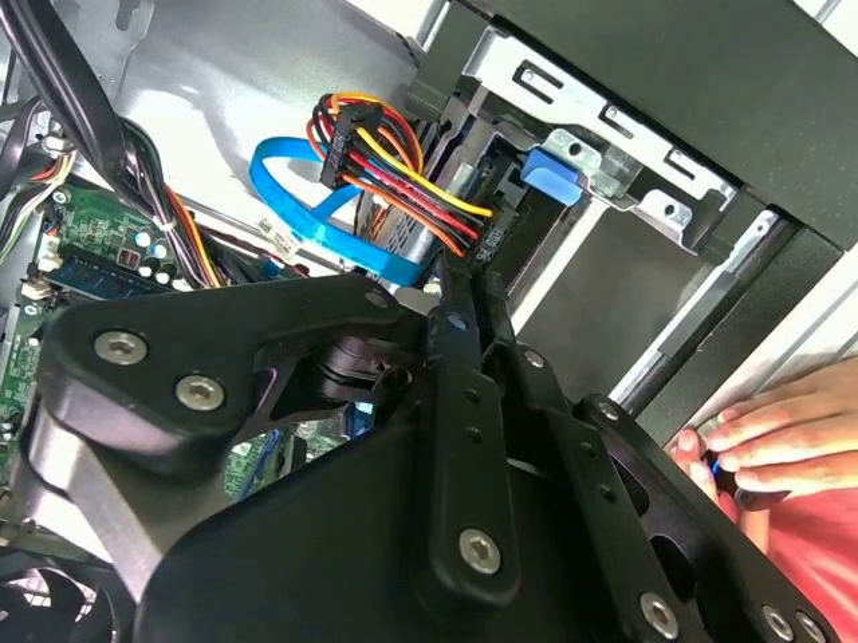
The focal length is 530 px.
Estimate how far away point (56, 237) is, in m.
0.28
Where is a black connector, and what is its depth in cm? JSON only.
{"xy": [362, 114], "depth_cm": 14.5}
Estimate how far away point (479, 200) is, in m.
0.16
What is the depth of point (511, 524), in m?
0.07
